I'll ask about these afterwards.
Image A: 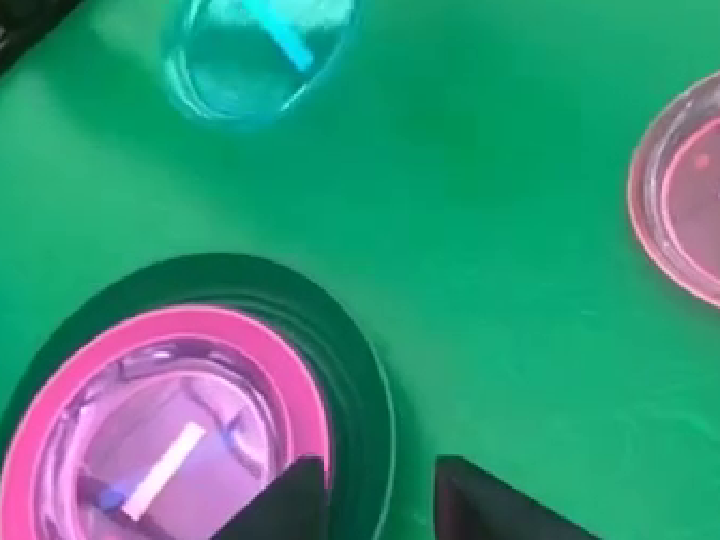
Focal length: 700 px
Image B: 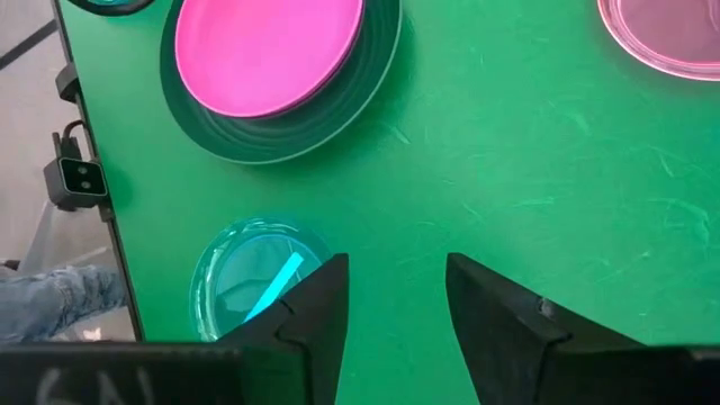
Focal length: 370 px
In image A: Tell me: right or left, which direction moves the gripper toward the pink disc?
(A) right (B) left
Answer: B
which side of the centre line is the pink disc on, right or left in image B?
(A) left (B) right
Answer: B
